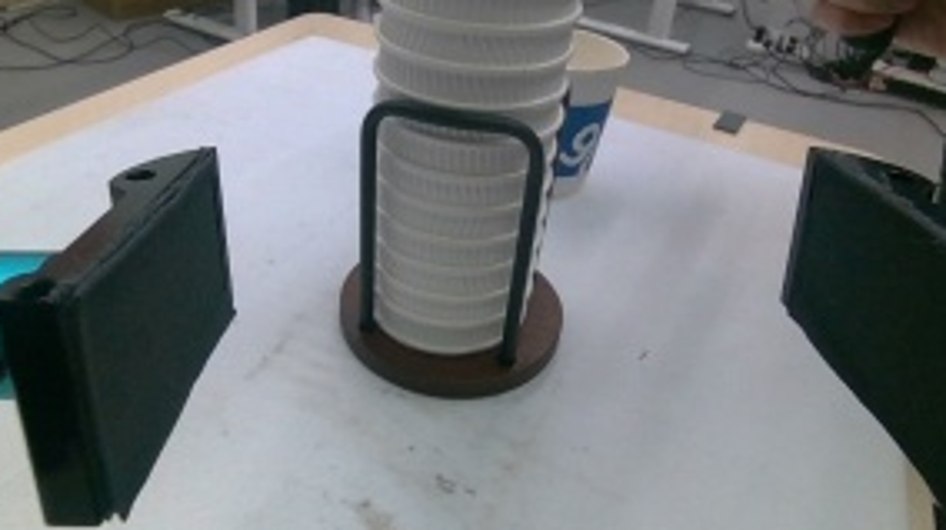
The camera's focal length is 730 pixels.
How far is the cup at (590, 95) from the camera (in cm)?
46.1
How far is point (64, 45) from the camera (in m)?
2.24
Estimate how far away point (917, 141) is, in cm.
224.6
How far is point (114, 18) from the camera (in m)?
2.48
